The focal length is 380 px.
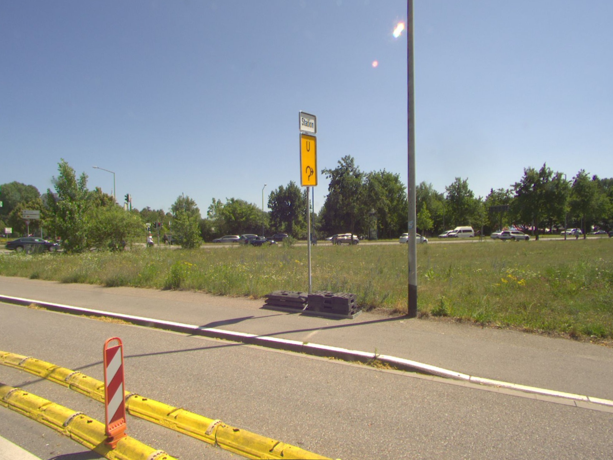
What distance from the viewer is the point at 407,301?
6.86 m

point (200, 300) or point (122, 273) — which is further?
point (122, 273)

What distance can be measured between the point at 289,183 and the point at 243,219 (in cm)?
1083

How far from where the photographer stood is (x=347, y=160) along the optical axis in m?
46.6

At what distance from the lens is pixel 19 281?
11748 millimetres

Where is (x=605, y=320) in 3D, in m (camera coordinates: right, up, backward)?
(4.58, -1.34, -6.02)

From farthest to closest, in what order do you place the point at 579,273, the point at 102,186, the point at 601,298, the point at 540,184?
the point at 102,186
the point at 540,184
the point at 579,273
the point at 601,298

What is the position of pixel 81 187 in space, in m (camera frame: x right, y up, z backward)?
(-14.80, 2.70, -23.93)

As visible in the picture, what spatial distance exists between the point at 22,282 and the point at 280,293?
376 inches

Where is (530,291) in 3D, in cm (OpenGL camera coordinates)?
(503, -133, -874)

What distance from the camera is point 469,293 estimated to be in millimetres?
8454

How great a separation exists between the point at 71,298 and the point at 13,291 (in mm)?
2709

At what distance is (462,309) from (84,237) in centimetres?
2518

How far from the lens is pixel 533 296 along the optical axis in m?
7.17

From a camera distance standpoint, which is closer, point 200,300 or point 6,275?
point 200,300

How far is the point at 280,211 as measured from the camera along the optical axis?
6904cm

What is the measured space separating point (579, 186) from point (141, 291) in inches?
2667

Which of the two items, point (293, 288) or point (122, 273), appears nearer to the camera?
point (293, 288)

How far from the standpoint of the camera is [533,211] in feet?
180

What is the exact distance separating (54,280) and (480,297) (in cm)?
1245

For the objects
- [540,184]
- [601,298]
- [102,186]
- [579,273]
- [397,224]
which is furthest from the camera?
[397,224]

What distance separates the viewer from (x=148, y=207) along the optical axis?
191 ft

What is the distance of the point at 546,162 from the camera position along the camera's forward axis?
5471 centimetres
